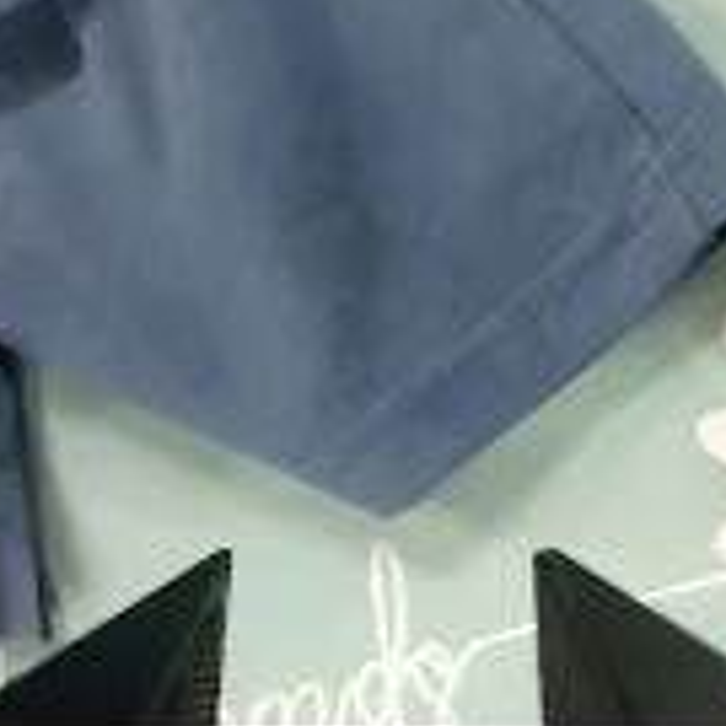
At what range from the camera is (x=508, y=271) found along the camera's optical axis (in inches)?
9.30

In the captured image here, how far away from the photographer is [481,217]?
0.236 meters

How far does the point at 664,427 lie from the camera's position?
241mm

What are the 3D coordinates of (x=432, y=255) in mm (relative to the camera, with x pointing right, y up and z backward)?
(14, 21, -243)

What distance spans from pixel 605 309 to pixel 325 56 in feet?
0.245

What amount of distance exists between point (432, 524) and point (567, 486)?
3.4 centimetres

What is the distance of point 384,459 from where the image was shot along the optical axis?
0.260m

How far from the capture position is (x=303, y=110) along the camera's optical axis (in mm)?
248

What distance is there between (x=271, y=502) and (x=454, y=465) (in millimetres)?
60

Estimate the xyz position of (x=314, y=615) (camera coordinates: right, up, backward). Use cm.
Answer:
(-1.2, -6.0, -29.5)

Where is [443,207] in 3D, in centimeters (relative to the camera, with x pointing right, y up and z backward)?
(1.6, 3.0, -23.9)

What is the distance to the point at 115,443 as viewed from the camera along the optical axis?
317 millimetres

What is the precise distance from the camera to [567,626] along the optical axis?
0.567ft

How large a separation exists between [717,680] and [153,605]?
0.074 m

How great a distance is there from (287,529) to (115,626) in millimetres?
136

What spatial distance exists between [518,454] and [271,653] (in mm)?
89

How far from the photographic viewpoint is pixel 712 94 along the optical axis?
20.8 cm

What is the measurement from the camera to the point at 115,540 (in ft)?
1.063
